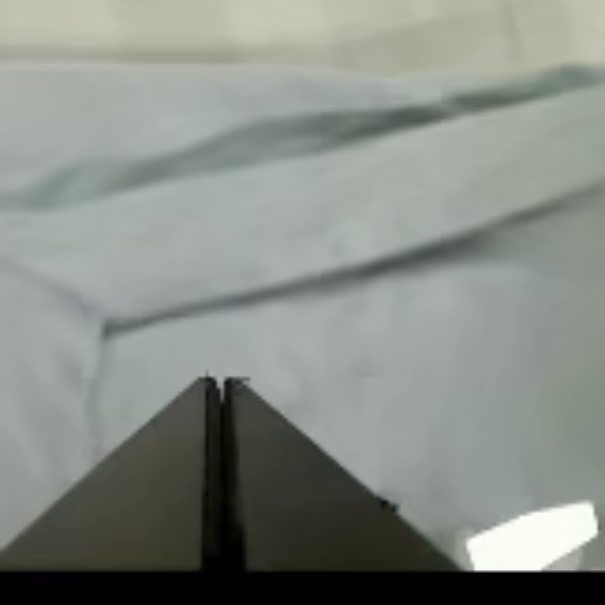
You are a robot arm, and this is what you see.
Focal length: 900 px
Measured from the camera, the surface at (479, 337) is 35.9 centimeters away.
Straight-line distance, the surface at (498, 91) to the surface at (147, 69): 15.0 centimeters.
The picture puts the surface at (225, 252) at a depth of 29.8 centimeters.
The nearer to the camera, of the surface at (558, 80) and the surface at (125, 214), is the surface at (125, 214).
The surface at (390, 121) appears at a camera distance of 33.3 centimeters.
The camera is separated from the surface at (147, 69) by 28.2 centimeters.
